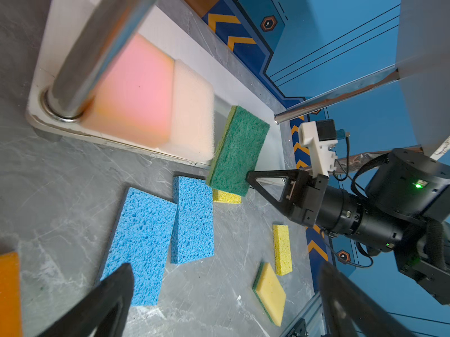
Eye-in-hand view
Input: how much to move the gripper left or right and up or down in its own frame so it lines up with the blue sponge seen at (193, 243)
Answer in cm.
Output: left by 5.0 centimetres and down by 14.7 centimetres
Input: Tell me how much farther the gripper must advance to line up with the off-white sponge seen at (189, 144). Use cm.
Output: 15.1 centimetres
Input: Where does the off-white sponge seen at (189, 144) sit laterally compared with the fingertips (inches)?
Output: left by 1.6 inches
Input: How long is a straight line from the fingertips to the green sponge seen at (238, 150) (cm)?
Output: 20.1 centimetres
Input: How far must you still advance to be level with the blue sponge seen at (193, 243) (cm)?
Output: 15.1 centimetres
